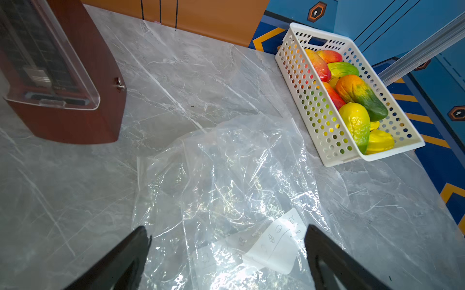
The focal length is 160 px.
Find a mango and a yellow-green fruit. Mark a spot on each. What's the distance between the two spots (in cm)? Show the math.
Mango: at (320, 65), depth ≈ 43.0 cm
Yellow-green fruit: at (354, 114), depth ≈ 33.8 cm
Offset in the image plane ≈ 13.6 cm
Depth offset = 43.0 − 33.8 = 9.2 cm
Straight-line distance = √(offset in the image plane² + depth offset²) = √(13.6² + 9.2²) = 16.4 cm
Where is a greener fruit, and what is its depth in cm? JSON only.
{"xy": [354, 91], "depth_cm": 37.1}
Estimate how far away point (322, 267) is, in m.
0.081
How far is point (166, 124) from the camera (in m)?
0.276
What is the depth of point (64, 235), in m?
0.182
